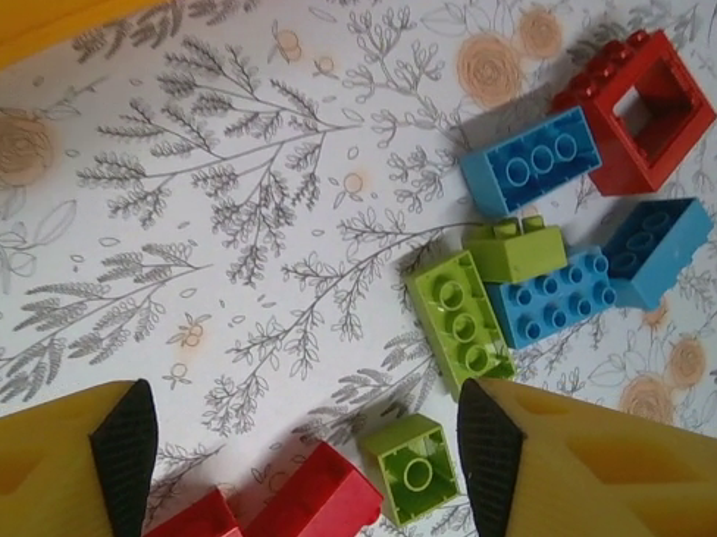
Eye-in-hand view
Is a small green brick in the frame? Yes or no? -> Yes
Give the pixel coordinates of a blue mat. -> No blue mat in view
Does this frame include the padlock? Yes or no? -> No
